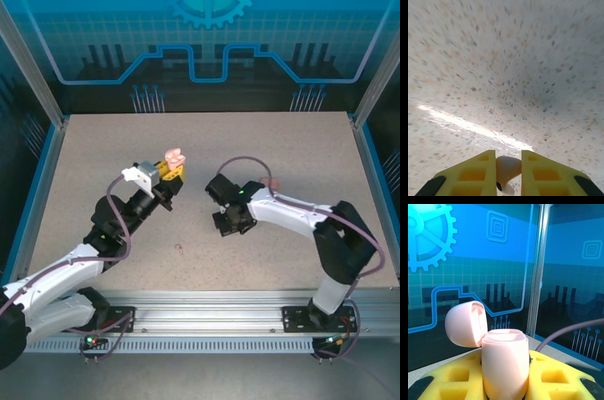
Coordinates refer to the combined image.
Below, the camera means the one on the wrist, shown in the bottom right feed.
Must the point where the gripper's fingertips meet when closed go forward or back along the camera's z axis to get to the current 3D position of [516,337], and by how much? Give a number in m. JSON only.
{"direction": "back", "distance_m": 0.021}

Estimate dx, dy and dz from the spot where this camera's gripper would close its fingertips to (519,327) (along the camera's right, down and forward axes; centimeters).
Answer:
(7.8, 11.1, 81.8)

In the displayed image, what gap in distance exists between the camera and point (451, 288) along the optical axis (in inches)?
23.37

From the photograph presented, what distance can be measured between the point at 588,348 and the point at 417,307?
0.735m

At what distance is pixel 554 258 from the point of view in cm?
81.5

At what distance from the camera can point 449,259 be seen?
22.31 inches

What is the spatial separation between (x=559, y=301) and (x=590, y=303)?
14.8cm

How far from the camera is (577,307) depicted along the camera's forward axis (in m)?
0.752

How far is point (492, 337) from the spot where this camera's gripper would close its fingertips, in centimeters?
3.1

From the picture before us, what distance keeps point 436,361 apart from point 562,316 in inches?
24.30

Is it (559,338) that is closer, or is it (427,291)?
(427,291)

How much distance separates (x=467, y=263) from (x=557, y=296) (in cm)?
48.1

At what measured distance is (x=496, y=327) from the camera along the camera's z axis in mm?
790

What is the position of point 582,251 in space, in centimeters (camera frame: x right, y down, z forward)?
(34.2, -22.6, 70.6)

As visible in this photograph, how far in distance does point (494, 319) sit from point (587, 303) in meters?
0.432

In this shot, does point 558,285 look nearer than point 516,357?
No

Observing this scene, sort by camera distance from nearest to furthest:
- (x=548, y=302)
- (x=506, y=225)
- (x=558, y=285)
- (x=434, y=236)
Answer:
(x=434, y=236) < (x=506, y=225) < (x=558, y=285) < (x=548, y=302)

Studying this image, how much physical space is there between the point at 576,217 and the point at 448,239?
56.4 cm

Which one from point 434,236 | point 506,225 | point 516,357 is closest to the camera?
point 516,357

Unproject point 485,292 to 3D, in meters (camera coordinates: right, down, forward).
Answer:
(-0.091, -0.042, 0.701)

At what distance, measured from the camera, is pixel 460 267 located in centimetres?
60.0

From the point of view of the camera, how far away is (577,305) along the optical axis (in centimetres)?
75.3

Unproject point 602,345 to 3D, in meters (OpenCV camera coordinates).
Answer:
(0.418, 0.186, 0.687)

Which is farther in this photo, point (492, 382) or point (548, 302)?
point (548, 302)

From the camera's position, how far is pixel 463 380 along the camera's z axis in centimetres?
7.0

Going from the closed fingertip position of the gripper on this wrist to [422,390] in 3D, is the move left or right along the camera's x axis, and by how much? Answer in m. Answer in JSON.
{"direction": "left", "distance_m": 0.030}

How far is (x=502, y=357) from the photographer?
6.1 centimetres
